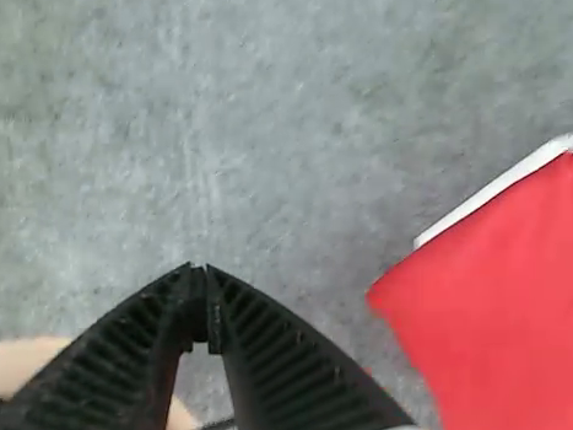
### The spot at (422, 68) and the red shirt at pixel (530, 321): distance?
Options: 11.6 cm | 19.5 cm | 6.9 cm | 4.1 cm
11.6 cm

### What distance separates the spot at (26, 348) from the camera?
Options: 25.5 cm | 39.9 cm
25.5 cm

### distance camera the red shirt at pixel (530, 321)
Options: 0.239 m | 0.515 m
0.239 m

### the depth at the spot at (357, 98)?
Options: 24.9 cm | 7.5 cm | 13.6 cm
24.9 cm

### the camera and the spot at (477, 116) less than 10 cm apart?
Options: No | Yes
No

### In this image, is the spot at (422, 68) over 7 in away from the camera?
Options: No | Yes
Yes

